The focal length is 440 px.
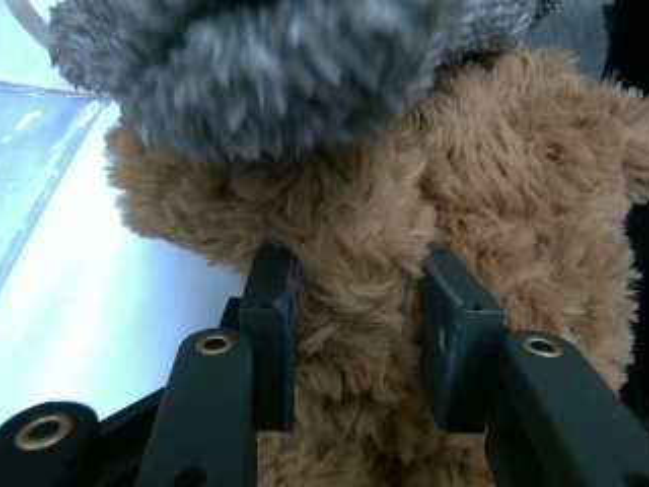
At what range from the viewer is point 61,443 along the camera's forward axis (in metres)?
0.051

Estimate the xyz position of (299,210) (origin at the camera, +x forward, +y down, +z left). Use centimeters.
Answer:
(9.5, -0.7, 0.6)

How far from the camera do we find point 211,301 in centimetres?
23.2

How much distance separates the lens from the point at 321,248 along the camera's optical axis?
94 millimetres

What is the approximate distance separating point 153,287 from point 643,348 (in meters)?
0.306

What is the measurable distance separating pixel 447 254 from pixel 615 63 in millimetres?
421

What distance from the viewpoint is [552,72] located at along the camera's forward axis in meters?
0.132

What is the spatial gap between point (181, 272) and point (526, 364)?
206 mm

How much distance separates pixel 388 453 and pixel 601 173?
86 mm

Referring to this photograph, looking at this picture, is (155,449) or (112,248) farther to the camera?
(112,248)

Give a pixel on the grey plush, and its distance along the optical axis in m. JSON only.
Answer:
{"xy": [289, 61], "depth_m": 0.074}

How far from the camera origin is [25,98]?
0.303 metres

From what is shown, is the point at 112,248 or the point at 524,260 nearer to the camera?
the point at 524,260

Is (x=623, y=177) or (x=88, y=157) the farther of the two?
(x=88, y=157)

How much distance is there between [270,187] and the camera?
0.095 meters

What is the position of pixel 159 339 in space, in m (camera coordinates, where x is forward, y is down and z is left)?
(0.224, 0.050, 0.085)

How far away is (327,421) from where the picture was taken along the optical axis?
96mm

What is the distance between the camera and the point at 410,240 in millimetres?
95
